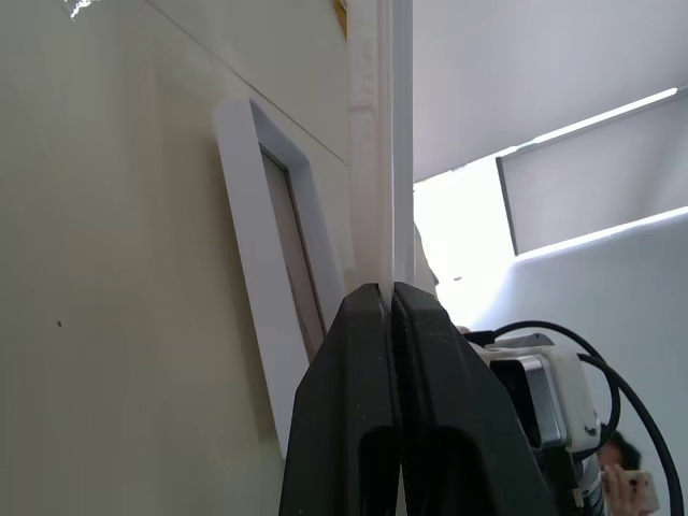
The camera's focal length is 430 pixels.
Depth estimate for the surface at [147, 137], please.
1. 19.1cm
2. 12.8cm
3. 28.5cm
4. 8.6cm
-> 1
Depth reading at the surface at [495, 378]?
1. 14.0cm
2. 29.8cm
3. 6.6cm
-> 3
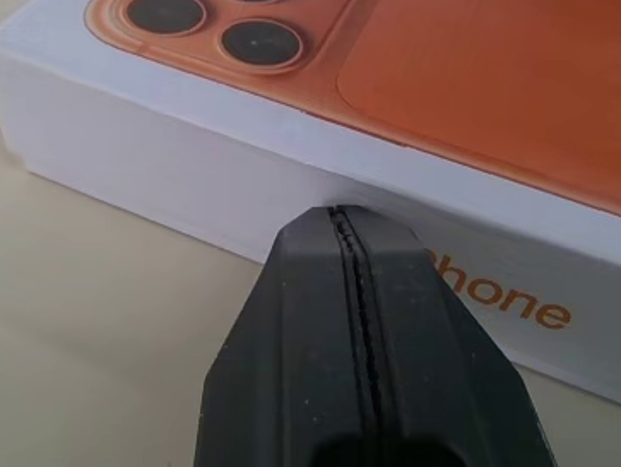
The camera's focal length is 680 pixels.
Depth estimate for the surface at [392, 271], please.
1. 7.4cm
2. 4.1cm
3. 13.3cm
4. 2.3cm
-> 1
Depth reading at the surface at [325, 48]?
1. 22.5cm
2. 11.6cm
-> 2
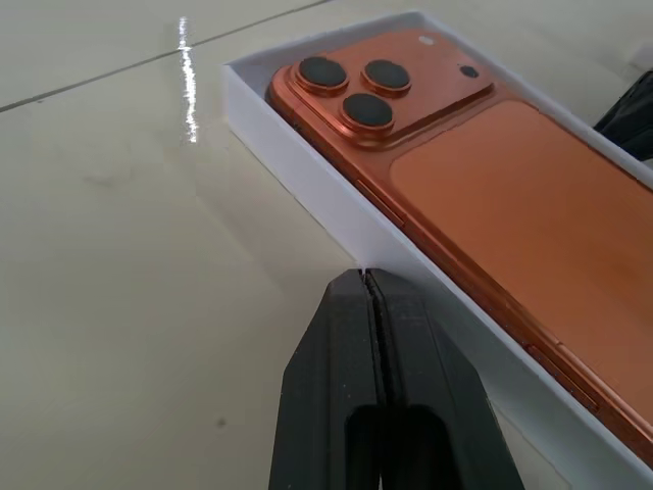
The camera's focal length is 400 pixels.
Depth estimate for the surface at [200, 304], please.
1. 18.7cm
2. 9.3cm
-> 2
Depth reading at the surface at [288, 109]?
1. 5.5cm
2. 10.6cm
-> 2
